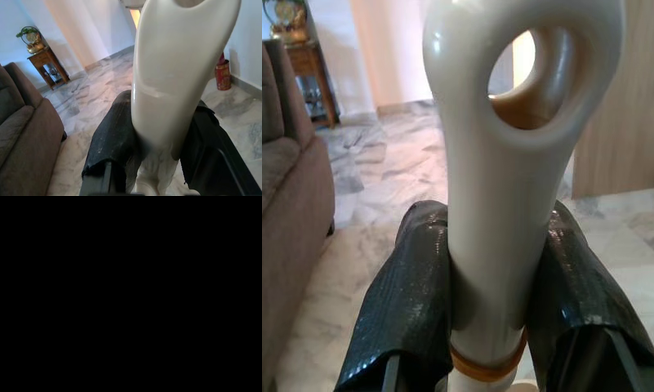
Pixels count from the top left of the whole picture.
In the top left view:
Q1. Does the gap between the lens and the spot at 158,174 exceed 100 millimetres? Yes or no?
A1. No

Q2. Distance of the spot at 17,177 from the lens?
A2. About 894 millimetres

Q3. Along the viewing direction, how far away is the spot at 17,169?
A3. About 904 millimetres

Q4. Is the spot at 165,136 in excess of 30 millimetres from the lens? Yes or no?
A4. Yes

Q5. Along the viewing direction, how far away is the spot at 196,26?
A5. About 81 millimetres

Q6. Which is at a greater distance from the camera, the spot at 146,130 or the spot at 12,165?
A6. The spot at 12,165

